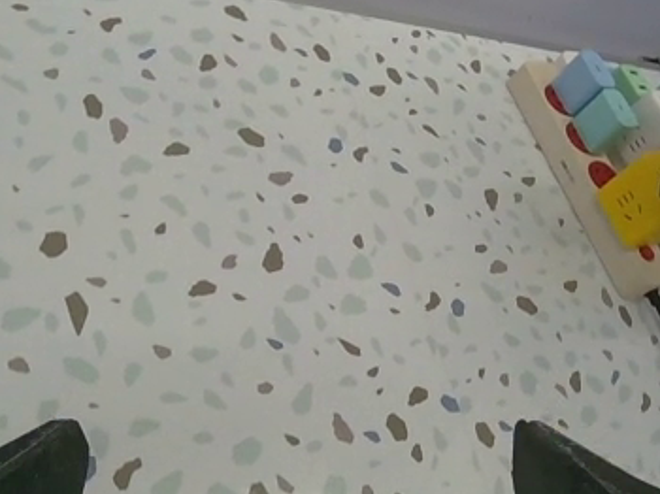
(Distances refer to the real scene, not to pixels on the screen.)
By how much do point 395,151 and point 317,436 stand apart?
10.37 inches

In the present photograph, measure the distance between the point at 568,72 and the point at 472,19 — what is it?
12.6 centimetres

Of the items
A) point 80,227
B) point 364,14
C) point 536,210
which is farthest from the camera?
point 364,14

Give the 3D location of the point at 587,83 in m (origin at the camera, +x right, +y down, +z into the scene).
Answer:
(0.238, -0.150, 0.691)

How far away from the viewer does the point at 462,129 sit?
26.29 inches

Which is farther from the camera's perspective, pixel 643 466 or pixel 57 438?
pixel 643 466

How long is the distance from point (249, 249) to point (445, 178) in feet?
0.678

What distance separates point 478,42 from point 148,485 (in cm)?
55.4

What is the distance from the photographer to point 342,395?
1.522ft

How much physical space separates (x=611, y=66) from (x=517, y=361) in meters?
0.340

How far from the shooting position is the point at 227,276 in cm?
47.3

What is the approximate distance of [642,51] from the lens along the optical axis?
0.928 m

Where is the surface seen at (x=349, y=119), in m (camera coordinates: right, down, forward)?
(0.016, -0.102, 0.605)

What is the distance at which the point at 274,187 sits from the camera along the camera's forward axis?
1.742 feet

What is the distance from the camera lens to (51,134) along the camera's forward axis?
47.1 cm

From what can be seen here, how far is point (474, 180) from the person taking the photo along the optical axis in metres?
0.637

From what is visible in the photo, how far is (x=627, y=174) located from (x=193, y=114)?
368mm

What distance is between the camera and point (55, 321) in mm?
407

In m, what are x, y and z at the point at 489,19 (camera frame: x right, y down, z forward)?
(0.167, -0.236, 0.788)

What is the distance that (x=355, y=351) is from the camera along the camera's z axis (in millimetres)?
487

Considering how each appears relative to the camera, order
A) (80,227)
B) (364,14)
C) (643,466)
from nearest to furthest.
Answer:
(80,227), (643,466), (364,14)

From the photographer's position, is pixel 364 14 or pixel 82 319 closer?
pixel 82 319

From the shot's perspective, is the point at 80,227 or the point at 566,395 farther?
the point at 566,395
